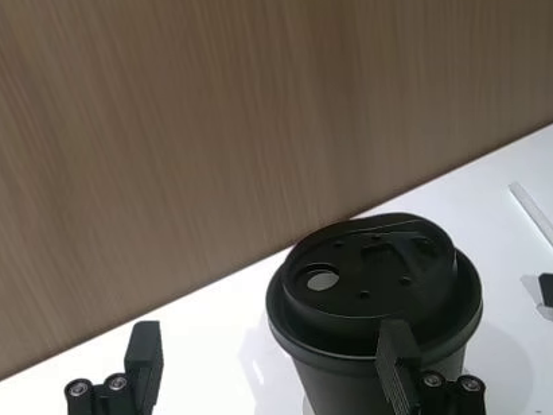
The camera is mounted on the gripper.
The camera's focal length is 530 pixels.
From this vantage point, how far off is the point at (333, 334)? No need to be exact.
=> 204 millimeters.
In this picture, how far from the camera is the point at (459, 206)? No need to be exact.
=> 462 millimeters.
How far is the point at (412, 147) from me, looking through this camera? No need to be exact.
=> 471 millimeters.
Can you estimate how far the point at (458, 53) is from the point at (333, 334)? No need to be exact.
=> 333 millimeters.
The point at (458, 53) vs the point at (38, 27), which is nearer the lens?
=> The point at (38, 27).
